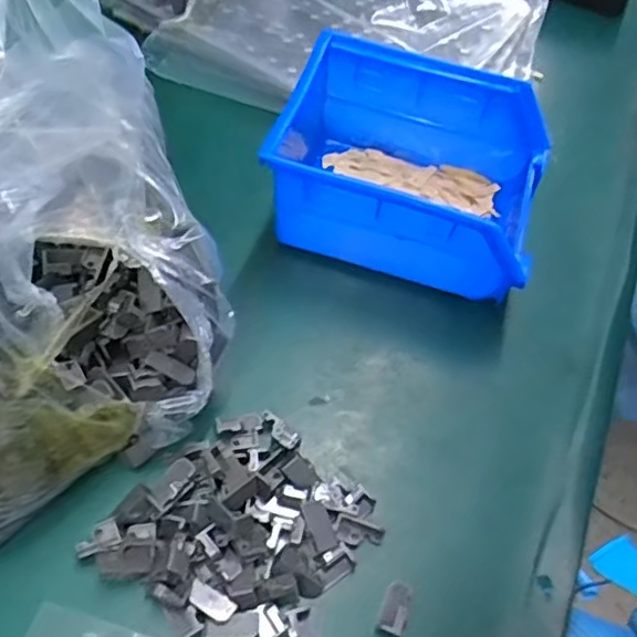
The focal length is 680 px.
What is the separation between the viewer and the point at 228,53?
1.427 ft

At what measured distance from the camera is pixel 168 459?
0.31m

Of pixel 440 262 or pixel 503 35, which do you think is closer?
pixel 440 262

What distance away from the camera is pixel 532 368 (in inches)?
13.55

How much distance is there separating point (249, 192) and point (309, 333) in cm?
9.9

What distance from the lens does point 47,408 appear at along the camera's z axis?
24.5 cm

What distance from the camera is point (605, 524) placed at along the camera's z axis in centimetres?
110.8

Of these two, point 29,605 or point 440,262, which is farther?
point 440,262

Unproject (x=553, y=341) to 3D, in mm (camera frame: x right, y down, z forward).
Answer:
(123, 12, 354)

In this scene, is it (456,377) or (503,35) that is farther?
(503,35)

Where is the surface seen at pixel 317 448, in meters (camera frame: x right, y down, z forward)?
(0.000, 0.061, 0.315)

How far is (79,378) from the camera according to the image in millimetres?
271

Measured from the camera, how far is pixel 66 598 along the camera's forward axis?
0.27 m

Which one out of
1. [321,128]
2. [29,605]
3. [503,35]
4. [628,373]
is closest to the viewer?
[29,605]

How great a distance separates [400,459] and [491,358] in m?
0.08

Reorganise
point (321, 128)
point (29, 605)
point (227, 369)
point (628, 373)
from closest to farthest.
point (29, 605), point (227, 369), point (321, 128), point (628, 373)

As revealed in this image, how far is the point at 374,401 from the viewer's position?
0.33 metres

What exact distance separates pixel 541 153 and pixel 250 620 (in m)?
0.28

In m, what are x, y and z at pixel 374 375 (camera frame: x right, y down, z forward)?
(0.028, 0.029, 0.341)

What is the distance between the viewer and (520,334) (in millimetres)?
359

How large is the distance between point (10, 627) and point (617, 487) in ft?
3.58

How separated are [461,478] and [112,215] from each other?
19.1cm

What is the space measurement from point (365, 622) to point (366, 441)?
0.08 meters
